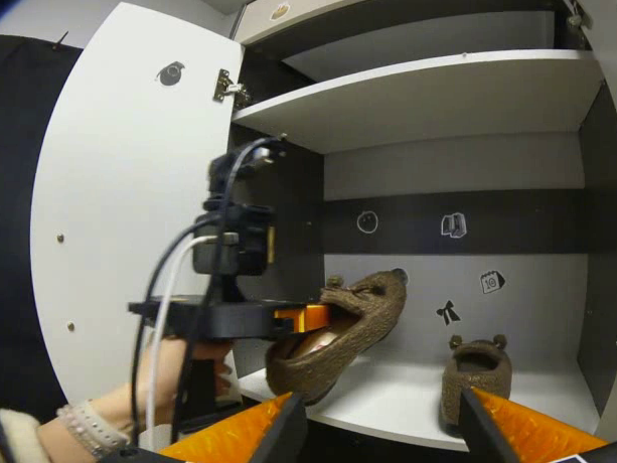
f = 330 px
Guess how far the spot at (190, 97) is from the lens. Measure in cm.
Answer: 39.7 cm.
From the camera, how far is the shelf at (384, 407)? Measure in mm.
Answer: 337 mm.
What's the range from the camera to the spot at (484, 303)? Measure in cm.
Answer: 46.9 cm.
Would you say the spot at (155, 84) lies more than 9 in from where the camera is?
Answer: Yes.
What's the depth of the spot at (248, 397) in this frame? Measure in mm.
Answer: 407 mm.
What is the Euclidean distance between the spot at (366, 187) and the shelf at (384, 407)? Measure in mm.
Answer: 454 mm.
